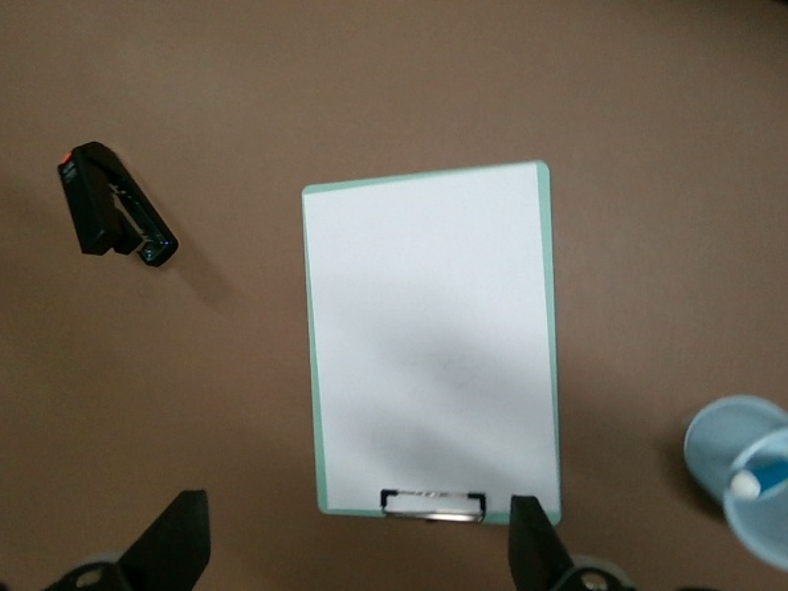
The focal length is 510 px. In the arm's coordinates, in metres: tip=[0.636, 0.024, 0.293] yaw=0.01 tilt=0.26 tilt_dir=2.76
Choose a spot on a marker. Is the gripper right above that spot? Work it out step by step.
Marker: at (752, 483)
Going straight down, the gripper lands at: (464, 382)
Offset right in the image ≈ 0.182 m
Offset up in the image ≈ -0.041 m
Image right, in the arm's axes = (cos(yaw), sin(yaw)) = (cos(0.01), sin(0.01)) = (1.000, 0.010)
Image up, in the arm's axes = (-sin(yaw), cos(yaw)) = (-0.010, 1.000)
Move = offset right * image right + offset up * image up = 0.182 * (1.000, 0.010) + (-0.041) * (-0.010, 1.000) = (0.182, -0.039) m
Goal = tip + move = (0.636, 0.024) + (0.182, -0.039) = (0.818, -0.015) m
Length of the move = sqrt(0.182^2 + (-0.039)^2) = 0.186 m
Lined up (within 0.02 m)? 0.186 >= 0.02, so no
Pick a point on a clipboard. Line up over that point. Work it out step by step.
Clipboard: at (431, 264)
Going straight down, the gripper lands at: (464, 382)
Offset right in the image ≈ -0.029 m
Offset up in the image ≈ 0.104 m
Image right, in the arm's axes = (cos(yaw), sin(yaw)) = (cos(0.01), sin(0.01)) = (1.000, 0.010)
Image up, in the arm's axes = (-sin(yaw), cos(yaw)) = (-0.010, 1.000)
Move = offset right * image right + offset up * image up = -0.029 * (1.000, 0.010) + 0.104 * (-0.010, 1.000) = (-0.030, 0.104) m
Goal = tip + move = (0.636, 0.024) + (-0.030, 0.104) = (0.606, 0.128) m
Length of the move = sqrt((-0.030)^2 + 0.104^2) = 0.108 m
Lined up to begin with (within 0.02 m)? 0.108 >= 0.02, so no
